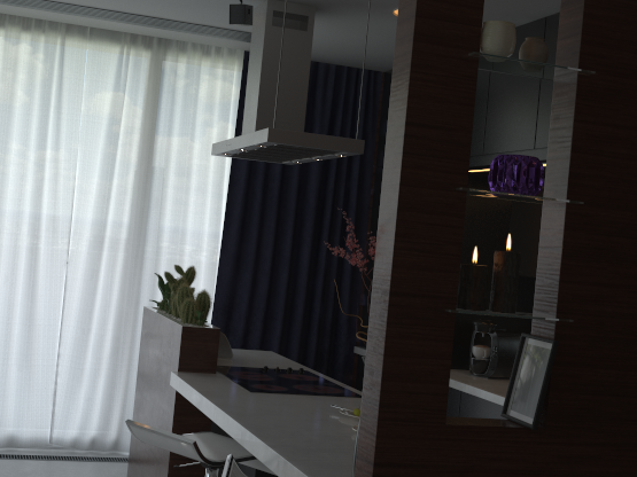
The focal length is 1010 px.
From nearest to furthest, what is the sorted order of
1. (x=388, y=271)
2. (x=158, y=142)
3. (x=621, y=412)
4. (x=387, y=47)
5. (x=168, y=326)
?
(x=388, y=271) < (x=621, y=412) < (x=168, y=326) < (x=387, y=47) < (x=158, y=142)

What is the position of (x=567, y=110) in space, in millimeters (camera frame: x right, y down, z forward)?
(626, -322, 2569)

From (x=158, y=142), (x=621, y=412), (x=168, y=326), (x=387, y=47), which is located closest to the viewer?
(x=621, y=412)

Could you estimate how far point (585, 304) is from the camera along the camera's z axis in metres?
2.56

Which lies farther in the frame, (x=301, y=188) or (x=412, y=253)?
(x=301, y=188)

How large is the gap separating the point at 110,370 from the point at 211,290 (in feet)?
2.58

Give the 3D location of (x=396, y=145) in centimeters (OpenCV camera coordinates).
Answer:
(19, -22, 243)

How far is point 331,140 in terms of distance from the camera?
4.41m

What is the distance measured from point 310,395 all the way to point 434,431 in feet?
5.90

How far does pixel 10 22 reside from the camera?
19.3ft

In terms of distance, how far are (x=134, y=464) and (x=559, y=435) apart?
10.6 ft

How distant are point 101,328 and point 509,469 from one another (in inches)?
159

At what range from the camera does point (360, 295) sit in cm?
663

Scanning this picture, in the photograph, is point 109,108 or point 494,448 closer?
point 494,448

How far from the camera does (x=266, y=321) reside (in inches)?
254

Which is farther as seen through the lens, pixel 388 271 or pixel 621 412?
pixel 621 412

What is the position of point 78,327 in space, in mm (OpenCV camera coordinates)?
(-1450, 537, 6088)

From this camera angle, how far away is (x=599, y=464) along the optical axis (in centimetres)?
259

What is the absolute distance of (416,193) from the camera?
240 centimetres

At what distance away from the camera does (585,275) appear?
101 inches

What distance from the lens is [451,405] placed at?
5.30 m

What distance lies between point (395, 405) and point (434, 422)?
111 mm

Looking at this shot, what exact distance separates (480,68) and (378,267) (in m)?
0.58
